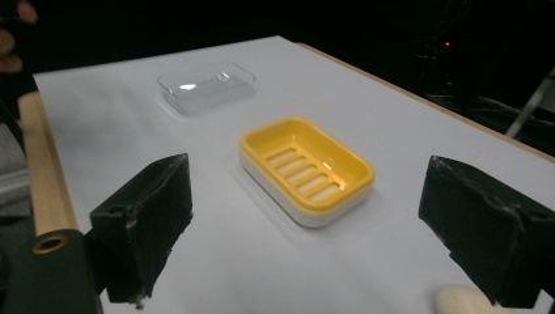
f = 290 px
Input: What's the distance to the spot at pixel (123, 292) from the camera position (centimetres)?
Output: 6.5 cm
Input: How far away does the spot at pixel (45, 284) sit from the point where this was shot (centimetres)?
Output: 4.8 cm
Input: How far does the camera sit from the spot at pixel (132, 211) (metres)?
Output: 0.059 m
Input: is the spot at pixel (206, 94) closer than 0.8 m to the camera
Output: yes
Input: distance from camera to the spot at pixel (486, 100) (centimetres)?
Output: 176.1 cm
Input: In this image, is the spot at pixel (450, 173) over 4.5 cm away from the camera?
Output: yes
